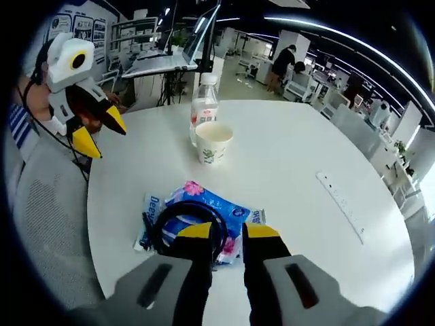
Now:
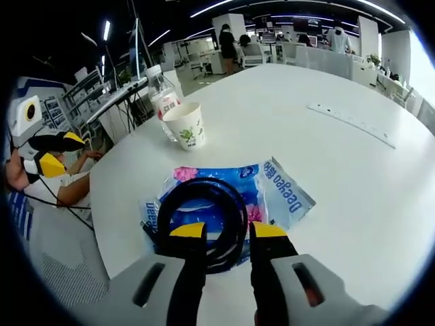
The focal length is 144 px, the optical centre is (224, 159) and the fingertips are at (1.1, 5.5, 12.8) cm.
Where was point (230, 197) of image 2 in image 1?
[219, 227]
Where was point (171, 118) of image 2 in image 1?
[203, 136]
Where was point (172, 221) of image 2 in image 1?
[167, 224]
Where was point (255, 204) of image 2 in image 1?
[232, 240]
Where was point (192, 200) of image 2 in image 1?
[190, 215]
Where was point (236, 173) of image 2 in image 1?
[231, 208]
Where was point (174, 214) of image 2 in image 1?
[171, 219]
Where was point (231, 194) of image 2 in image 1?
[220, 225]
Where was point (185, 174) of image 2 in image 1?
[193, 189]
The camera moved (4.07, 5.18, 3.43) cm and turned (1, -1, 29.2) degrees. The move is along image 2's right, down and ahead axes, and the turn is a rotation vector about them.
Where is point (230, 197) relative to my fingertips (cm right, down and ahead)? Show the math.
In image 1: (219, 227)
Lens distortion: too large to triangulate
Depth ~ 14.5 cm
Right of the camera = (x - centre x) * depth / focal length = (230 - 224) * 14.5 / 144 = 0.6 cm
Down from the camera = (y - centre y) * depth / focal length = (197 - 159) * 14.5 / 144 = 3.8 cm
From the fingertips = (right, down, depth) - fingertips = (0.6, 3.8, 14.5) - (1.1, 5.5, 12.8) = (-0.5, -1.7, 1.7) cm
Would the fingertips close on that exact spot? no
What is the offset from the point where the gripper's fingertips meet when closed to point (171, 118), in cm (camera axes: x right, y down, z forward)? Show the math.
In image 1: (203, 136)
Lens distortion: too large to triangulate
Depth ~ 25.5 cm
Right of the camera ~ -10.1 cm
Down from the camera ~ -7.8 cm
From the fingertips = (right, down, depth) - fingertips = (-10.1, -7.8, 25.5) - (1.1, 5.5, 12.8) = (-11.2, -13.3, 12.7) cm
Would the fingertips close on that exact spot? no
